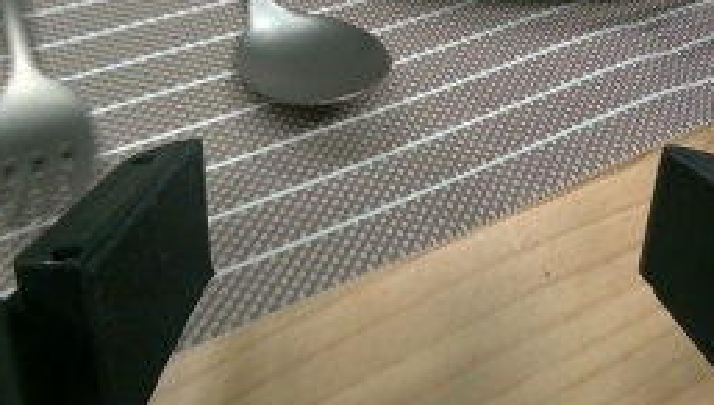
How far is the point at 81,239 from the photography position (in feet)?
0.23

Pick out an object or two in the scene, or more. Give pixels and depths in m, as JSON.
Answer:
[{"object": "fork", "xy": [20, 92], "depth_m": 0.146}]

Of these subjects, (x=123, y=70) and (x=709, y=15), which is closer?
(x=123, y=70)

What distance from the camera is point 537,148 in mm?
150

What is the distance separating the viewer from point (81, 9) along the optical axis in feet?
0.53

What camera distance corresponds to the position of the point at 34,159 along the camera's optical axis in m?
0.14

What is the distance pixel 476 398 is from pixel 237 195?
0.218ft

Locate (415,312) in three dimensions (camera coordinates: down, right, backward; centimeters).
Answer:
(2.3, 1.2, -12.8)

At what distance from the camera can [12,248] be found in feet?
0.42

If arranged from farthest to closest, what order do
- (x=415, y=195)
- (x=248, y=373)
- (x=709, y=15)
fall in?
(x=709, y=15)
(x=415, y=195)
(x=248, y=373)

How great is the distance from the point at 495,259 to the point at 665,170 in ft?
0.16

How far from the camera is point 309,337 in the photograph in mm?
123

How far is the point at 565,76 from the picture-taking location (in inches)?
6.40

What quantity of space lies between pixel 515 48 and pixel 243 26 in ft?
0.25

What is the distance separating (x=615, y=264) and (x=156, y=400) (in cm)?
10.1

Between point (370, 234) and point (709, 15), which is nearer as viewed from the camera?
point (370, 234)

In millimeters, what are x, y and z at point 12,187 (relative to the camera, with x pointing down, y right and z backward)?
(-3, -75, -134)

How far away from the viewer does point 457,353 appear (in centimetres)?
12.4
